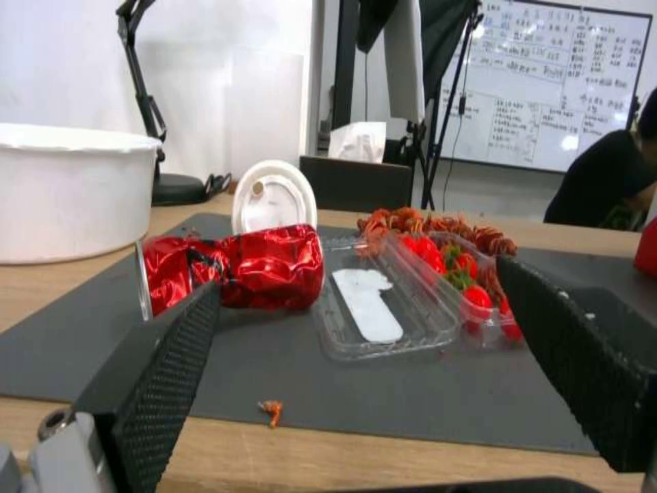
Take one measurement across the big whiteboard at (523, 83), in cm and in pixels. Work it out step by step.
Actual span ≈ 125.5 cm
Endpoints: (460, 76), (632, 97)
Span in the image = √((632 - 460)² + (97 - 76)²) = 173 px
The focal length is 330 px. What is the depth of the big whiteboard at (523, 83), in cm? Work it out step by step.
Distance = focal length × actual span / span in the image = 330 × 125.5 / 173 = 239.4 cm
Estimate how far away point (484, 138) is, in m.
2.451
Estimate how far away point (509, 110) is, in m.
2.408
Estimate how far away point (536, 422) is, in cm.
18.9
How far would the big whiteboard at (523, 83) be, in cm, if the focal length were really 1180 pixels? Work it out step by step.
Distance = focal length × actual span / span in the image = 1180 × 125.5 / 173 = 856.0 cm
